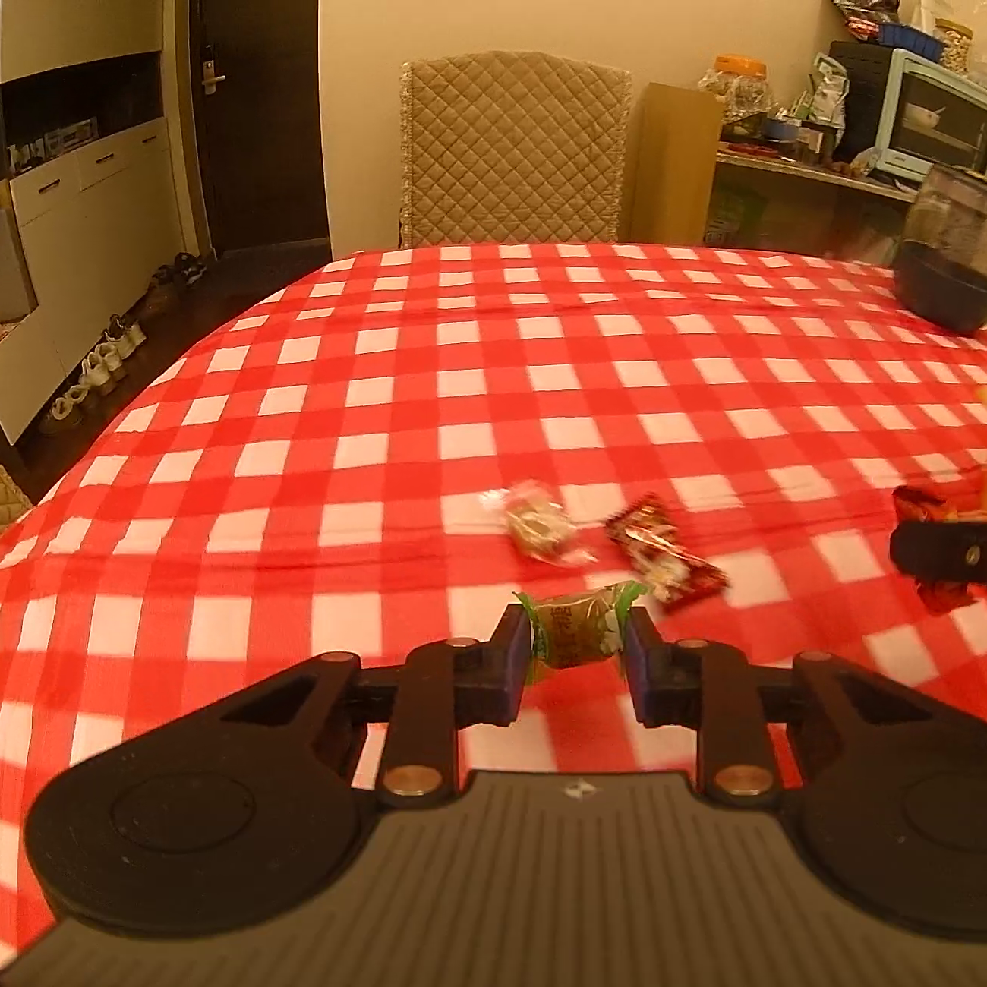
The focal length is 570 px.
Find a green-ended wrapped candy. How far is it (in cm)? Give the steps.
Position in the image: (577, 635)
Edge pixels: (581, 593), (590, 663)
Size in the image = sqrt((590 - 581)^2 + (663 - 593)^2) = 71 px
Physical size ≈ 1.9 cm
Distance from the camera = focal length * physical size / size in the image = 570 * 1.9 / 71 = 15.3 cm
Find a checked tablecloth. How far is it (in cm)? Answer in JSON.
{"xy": [518, 365], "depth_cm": 34.0}
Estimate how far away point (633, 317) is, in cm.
39.4
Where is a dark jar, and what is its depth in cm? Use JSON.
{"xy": [951, 259], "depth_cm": 42.9}
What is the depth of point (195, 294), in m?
2.09
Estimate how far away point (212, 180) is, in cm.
217.2
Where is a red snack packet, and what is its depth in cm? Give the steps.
Position in the image: (666, 562)
Edge pixels: (622, 510), (701, 599)
Size in the image = sqrt((701 - 622)^2 + (599 - 510)^2) = 119 px
Physical size ≈ 5.0 cm
Distance from the camera = focal length * physical size / size in the image = 570 * 5.0 / 119 = 23.9 cm
